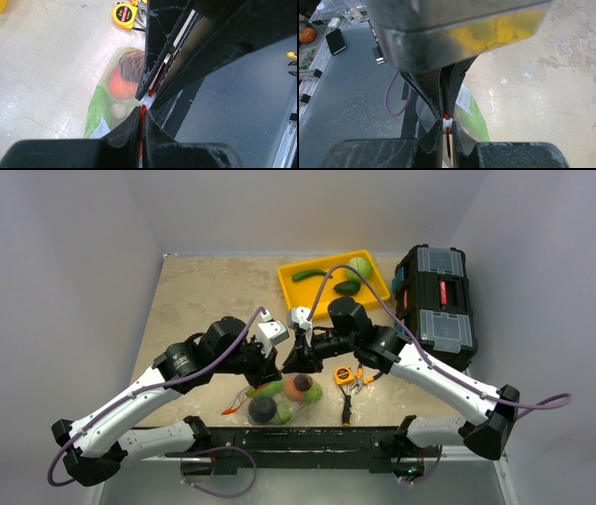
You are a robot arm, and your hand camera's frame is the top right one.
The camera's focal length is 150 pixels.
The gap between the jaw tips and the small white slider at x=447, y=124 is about 0.004 metres.
